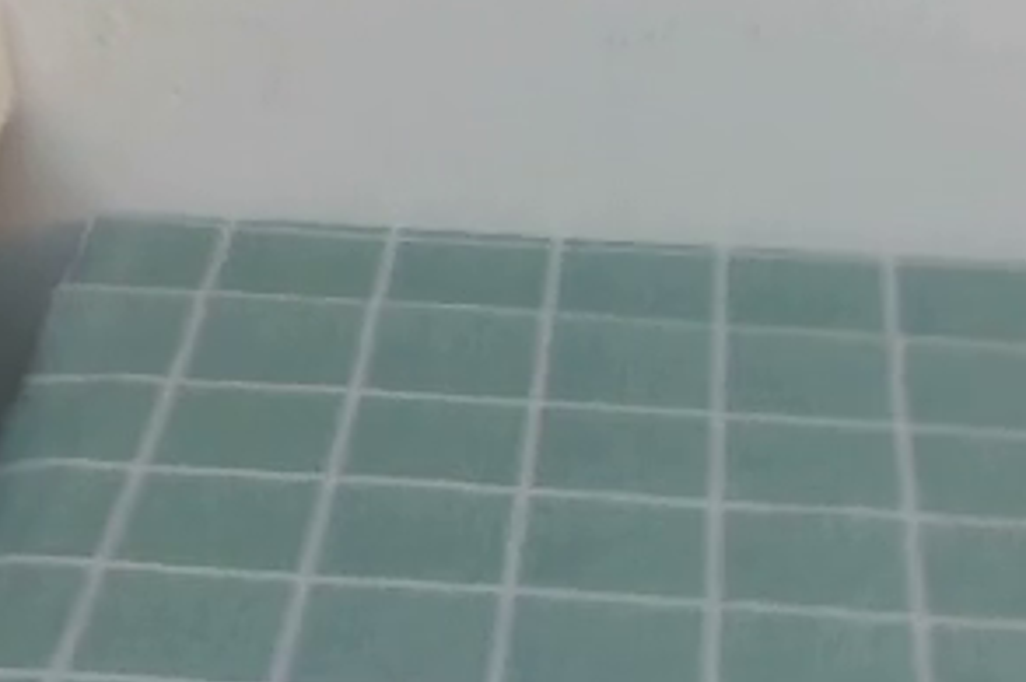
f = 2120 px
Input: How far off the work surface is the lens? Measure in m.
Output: 0.299 m
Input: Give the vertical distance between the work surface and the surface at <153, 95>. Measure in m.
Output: 0.031 m
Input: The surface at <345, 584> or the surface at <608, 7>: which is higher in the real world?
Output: The surface at <608, 7>
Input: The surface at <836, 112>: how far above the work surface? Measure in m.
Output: 0.041 m
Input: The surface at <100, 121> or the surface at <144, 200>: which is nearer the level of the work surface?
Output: The surface at <144, 200>
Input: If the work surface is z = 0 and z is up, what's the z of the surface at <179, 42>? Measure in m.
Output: 0.048 m
